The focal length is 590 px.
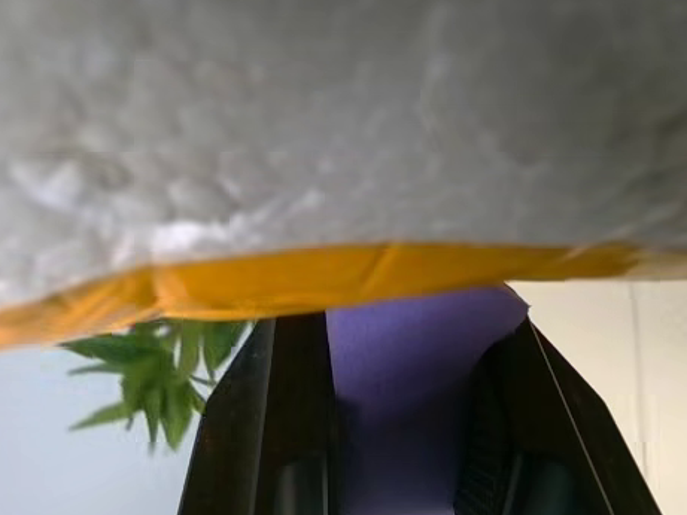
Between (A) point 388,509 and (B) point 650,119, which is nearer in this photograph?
(B) point 650,119

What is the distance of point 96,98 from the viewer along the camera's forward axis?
0.163ft

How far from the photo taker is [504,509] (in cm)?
6.7

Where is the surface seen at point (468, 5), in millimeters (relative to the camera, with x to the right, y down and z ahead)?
(10, -20, 46)

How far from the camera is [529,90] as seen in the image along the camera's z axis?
50mm

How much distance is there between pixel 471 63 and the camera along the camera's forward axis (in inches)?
1.92

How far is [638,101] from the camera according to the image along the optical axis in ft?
0.170

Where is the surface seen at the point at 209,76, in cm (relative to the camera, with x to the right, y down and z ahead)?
(-1.1, -1.5, 4.8)

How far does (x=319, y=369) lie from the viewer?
0.220 feet

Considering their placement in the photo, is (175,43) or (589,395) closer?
(175,43)

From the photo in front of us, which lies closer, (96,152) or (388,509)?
(96,152)

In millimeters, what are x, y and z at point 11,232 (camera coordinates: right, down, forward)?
(-33, -2, 57)

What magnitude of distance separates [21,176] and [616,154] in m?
0.056

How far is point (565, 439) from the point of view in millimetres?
63

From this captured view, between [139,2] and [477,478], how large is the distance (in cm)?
6.4

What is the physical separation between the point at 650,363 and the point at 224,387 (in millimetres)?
272

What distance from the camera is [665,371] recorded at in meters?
0.279

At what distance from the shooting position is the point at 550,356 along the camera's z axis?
0.238 ft
